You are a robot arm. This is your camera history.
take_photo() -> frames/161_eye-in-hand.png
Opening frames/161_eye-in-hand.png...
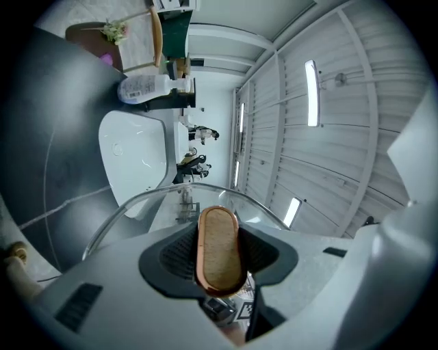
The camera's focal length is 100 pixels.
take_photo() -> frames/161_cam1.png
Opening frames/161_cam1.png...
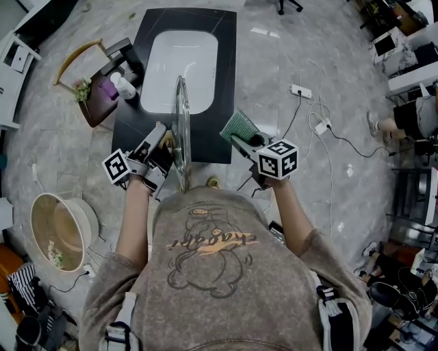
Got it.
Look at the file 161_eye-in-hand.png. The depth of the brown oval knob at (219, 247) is 0.08 meters.
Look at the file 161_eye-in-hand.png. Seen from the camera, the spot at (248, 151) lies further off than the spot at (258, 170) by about 0.56 meters.
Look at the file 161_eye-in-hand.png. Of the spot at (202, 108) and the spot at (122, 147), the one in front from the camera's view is the spot at (122, 147).
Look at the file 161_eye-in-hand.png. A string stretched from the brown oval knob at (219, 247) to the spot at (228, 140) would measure 5.32 meters.
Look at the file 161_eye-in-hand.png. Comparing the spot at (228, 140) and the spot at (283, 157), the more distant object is the spot at (228, 140).
